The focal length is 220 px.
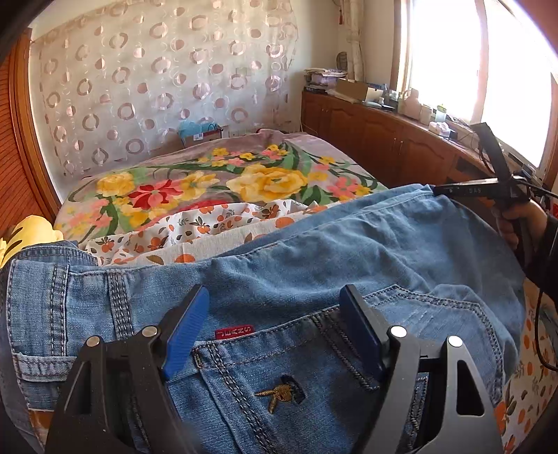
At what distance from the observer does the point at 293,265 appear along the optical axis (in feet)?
0.46

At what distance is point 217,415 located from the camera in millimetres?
68

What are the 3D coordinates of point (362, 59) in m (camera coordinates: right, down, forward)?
(0.771, -1.526, 1.292)

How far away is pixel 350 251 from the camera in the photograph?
0.15 m

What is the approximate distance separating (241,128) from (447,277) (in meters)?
1.86

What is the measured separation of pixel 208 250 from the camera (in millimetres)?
190

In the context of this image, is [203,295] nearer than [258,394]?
No

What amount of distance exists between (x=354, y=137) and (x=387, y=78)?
0.67 m

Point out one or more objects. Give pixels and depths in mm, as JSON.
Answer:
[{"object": "red label", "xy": [234, 330], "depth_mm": 105}, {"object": "flowered blanket", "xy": [271, 182], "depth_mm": 781}, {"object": "pants", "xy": [314, 250], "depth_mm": 150}]

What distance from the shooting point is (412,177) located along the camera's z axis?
3.622ft

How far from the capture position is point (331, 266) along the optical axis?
0.14 meters

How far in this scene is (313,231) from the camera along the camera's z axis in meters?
0.17

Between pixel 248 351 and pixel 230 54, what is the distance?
6.169 ft

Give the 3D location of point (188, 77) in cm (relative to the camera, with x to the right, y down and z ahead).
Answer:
(-65.2, -120.2, 122.8)

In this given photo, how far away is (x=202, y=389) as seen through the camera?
76mm

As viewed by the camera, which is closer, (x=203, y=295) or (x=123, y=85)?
(x=203, y=295)

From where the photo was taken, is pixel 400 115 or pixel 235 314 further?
pixel 400 115

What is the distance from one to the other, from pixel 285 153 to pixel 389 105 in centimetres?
104.2
